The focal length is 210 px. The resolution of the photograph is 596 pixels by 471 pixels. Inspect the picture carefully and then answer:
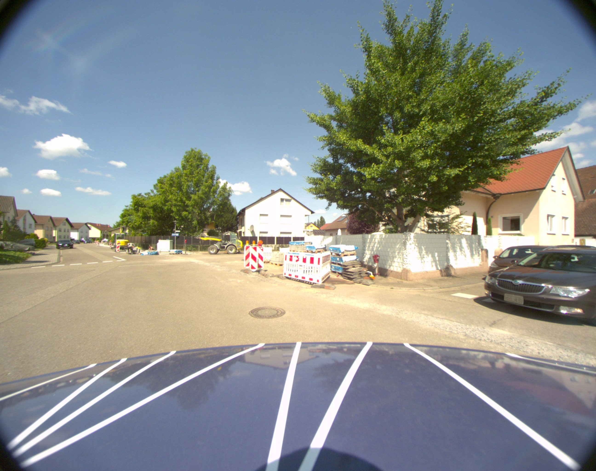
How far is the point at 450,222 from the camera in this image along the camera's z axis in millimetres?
13219

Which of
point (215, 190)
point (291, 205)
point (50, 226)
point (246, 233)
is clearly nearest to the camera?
point (215, 190)

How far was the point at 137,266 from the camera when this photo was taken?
1245cm

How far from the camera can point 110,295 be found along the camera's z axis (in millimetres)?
5999

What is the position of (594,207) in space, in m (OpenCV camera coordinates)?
(31.51, -3.27, 22.32)

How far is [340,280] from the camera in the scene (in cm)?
966

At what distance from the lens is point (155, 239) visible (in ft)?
92.5

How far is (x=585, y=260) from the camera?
4.92 m

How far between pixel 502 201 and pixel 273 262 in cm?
1768

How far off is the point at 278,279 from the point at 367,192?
17.2ft

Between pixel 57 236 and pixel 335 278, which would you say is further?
pixel 57 236

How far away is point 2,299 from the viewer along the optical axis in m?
5.81

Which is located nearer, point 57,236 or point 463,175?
point 463,175

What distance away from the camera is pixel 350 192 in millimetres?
9991

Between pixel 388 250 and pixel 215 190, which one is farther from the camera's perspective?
pixel 215 190

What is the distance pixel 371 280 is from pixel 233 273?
6.43 metres

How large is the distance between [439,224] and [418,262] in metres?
6.63

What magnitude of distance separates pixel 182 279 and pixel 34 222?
289 ft

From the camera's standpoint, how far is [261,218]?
3310 cm

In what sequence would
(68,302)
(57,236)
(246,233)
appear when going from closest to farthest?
1. (68,302)
2. (246,233)
3. (57,236)

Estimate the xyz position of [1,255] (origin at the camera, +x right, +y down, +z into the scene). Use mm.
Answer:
(-21010, 1215, 14786)

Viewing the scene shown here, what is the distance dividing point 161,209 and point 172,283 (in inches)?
1011

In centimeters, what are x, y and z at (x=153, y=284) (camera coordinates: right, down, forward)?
(-517, 165, 744)
